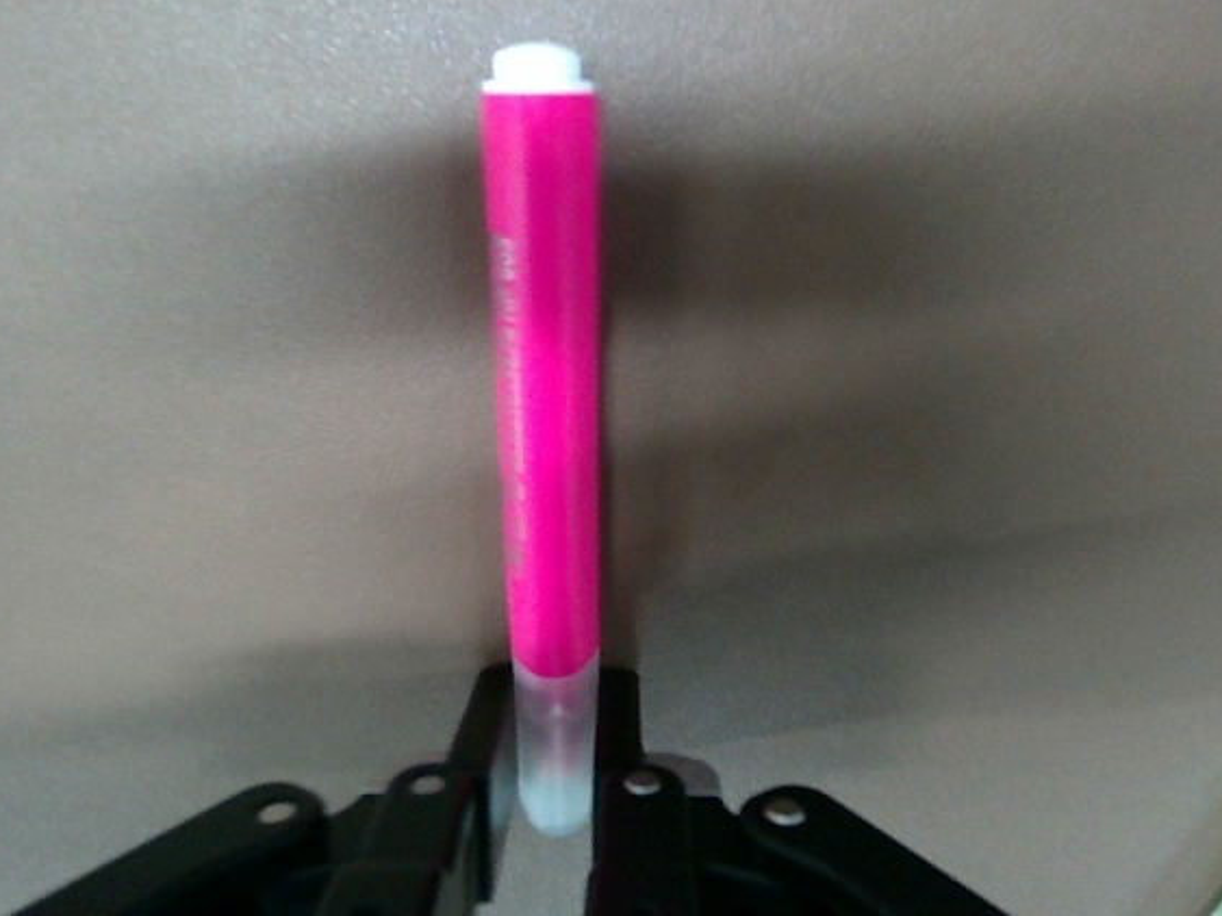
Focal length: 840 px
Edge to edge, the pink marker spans 1.4 cm.
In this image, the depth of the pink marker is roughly 10.3 cm.
